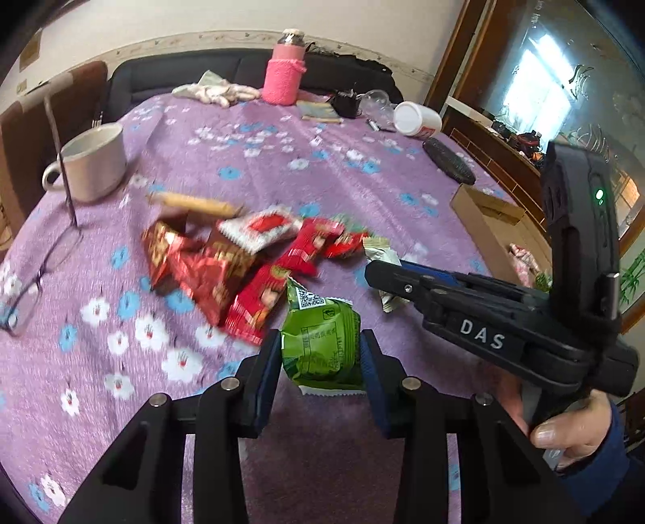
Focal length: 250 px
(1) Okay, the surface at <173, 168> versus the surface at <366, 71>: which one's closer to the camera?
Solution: The surface at <173, 168>
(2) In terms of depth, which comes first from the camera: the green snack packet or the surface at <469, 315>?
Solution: The surface at <469, 315>
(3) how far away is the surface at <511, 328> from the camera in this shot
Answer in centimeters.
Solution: 7.0 cm
